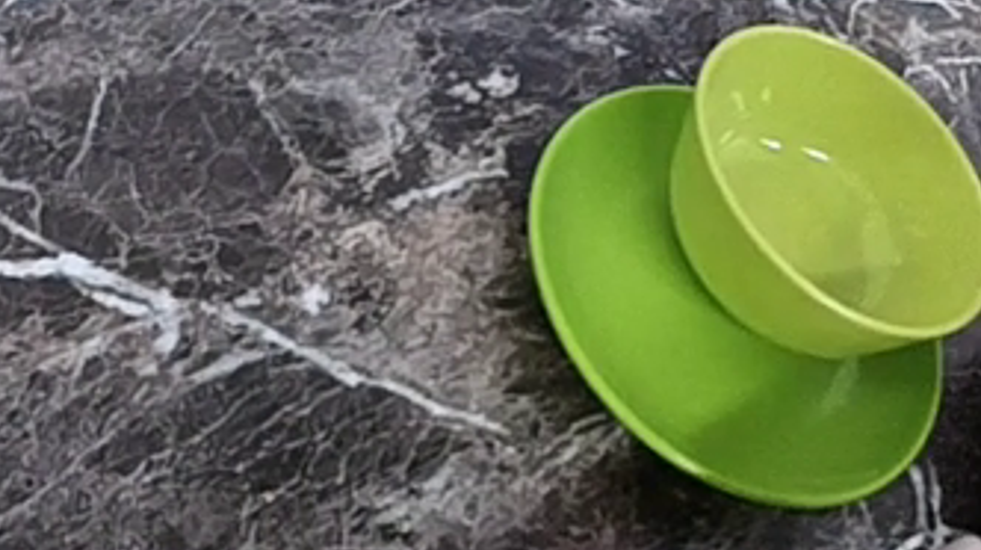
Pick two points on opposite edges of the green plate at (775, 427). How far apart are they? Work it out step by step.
Physical size ~ 14.2 cm
Opposite edges: (550, 149), (882, 485)
Size in pixels = sqrt((882 - 550)**2 + (485 - 149)**2) = 472 px
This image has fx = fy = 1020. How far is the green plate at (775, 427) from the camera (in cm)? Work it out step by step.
Depth = focal length * physical size / size in pixels = 1020 * 14.2 / 472 = 30.7 cm
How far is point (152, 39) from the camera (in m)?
0.283
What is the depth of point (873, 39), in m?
0.447
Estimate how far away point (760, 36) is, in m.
0.309
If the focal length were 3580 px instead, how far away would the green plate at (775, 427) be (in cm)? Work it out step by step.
Depth = focal length * physical size / size in pixels = 3580 * 14.2 / 472 = 107.7 cm
